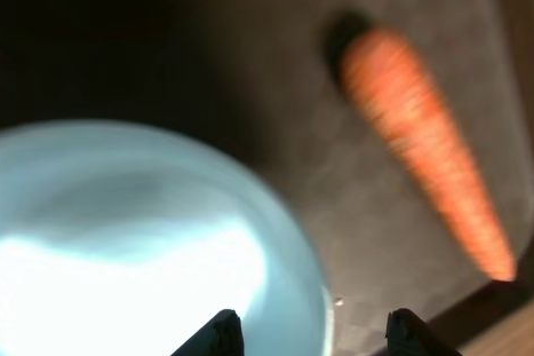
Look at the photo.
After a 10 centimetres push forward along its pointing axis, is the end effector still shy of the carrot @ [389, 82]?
Nope

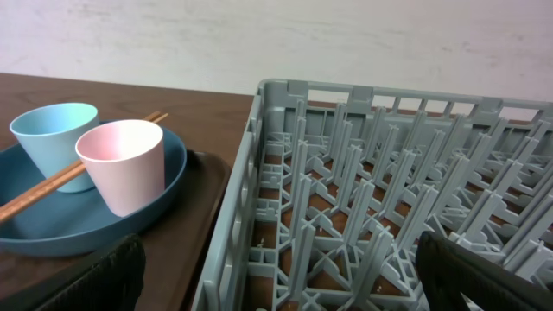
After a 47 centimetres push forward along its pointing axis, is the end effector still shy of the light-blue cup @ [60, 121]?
Nope

